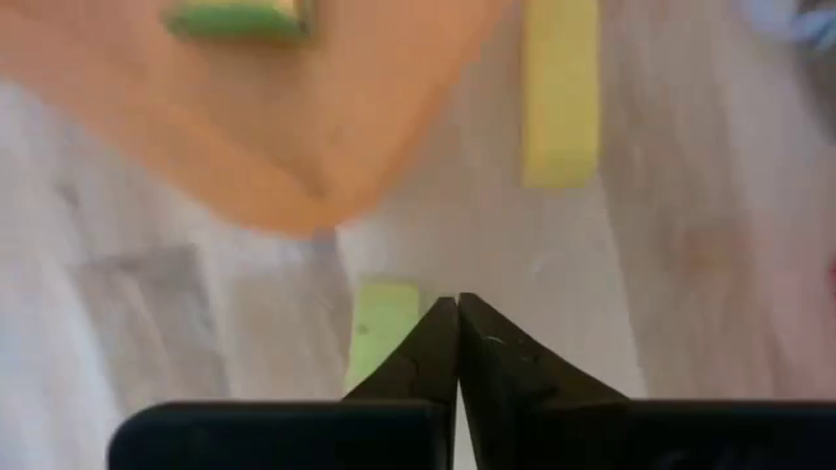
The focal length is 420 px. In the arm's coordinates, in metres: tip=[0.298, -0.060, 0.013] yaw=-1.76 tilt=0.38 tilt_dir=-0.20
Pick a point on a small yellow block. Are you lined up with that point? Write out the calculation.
Small yellow block: at (382, 332)
Spot straight below the gripper: (453, 303)
Error right in the image: about -0.021 m
Error up in the image: about -0.008 m
Image right, in the arm's axes = (cos(yaw), sin(yaw)) = (cos(-1.76), sin(-1.76)) = (-0.188, -0.982)
Image up, in the arm's axes = (-sin(yaw), cos(yaw)) = (0.982, -0.188)
Move = error right * image right + error up * image up = -0.021 * (-0.188, -0.982) + (-0.008) * (0.982, -0.188) = (-0.004, 0.022) m
New position = tip + move = (0.298, -0.060) + (-0.004, 0.022) = (0.294, -0.038) m
Distance to move = sqrt((-0.004)^2 + 0.022^2) = 0.022 m
Lined up (within 0.02 m)? 0.022 >= 0.02, so no
